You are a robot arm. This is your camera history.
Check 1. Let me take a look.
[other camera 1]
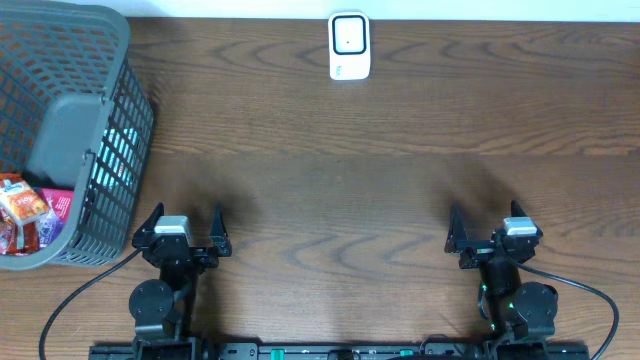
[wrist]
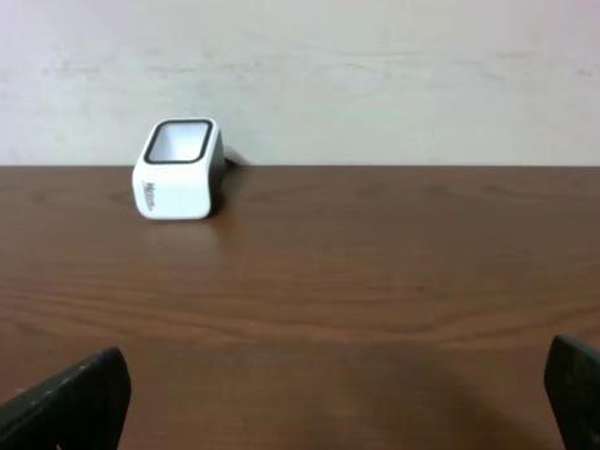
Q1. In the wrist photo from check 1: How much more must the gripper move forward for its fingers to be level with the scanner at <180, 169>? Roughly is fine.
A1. 14 in along the approach axis.

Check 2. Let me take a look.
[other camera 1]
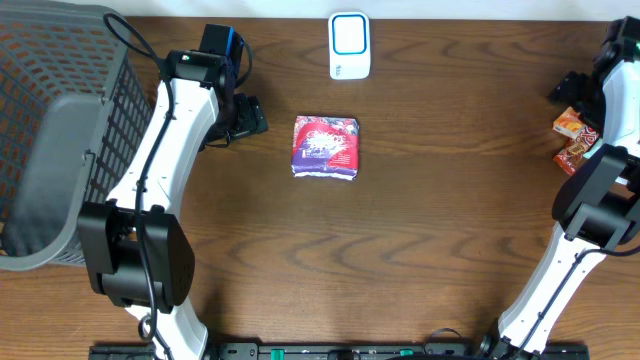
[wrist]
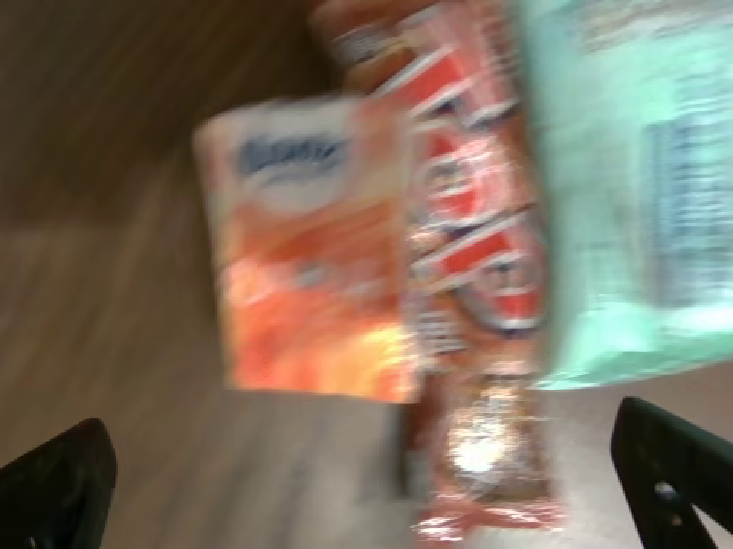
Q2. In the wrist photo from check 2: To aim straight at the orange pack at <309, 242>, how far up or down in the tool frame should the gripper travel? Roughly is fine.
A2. Looks like 1 in up.

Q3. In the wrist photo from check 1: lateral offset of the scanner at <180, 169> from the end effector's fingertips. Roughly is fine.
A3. 6 in to the left, approximately.

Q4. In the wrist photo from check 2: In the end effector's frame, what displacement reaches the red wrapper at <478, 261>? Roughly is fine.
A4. 1 in to the right, 1 in up and 2 in forward.

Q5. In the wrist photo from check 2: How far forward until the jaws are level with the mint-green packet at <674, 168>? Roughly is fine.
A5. Around 2 in forward.

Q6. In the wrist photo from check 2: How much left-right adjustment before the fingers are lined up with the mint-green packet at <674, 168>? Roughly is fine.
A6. Around 3 in to the right.

